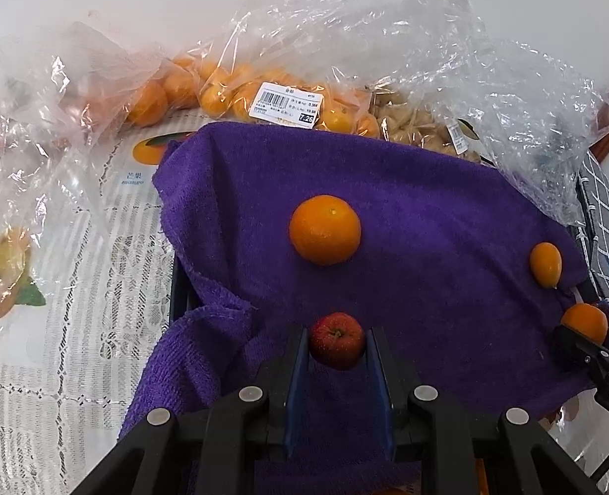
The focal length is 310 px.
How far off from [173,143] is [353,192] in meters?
0.14

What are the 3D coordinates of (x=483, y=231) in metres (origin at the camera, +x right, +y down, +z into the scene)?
(0.155, -0.015, 0.233)

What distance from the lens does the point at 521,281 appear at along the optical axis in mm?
206

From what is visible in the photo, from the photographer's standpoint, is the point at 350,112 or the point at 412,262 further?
the point at 350,112

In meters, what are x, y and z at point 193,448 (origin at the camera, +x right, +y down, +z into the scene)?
(-0.030, 0.050, 0.062)

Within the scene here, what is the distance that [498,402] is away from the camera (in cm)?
14.1

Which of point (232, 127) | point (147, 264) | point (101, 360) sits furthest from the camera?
point (232, 127)

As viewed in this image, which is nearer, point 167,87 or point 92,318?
point 92,318

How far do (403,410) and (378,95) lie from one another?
29.0 cm

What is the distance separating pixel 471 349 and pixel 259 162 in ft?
0.59

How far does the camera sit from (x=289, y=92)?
0.24 metres

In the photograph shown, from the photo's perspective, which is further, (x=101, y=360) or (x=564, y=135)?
(x=564, y=135)

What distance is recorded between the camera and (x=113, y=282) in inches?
5.71

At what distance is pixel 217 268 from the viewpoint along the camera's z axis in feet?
0.47

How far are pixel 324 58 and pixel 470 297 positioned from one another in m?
0.25

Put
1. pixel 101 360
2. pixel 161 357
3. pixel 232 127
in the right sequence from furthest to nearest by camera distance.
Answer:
pixel 232 127 → pixel 101 360 → pixel 161 357

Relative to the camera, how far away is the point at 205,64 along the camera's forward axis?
23.4 cm

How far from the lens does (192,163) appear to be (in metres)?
0.16

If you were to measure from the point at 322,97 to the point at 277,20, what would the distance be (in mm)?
95

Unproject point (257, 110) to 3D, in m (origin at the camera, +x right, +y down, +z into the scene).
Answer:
(-0.042, -0.116, 0.240)

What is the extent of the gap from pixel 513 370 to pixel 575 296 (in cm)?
12.5

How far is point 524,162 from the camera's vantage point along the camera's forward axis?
25.6 cm

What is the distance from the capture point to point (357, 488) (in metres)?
0.08
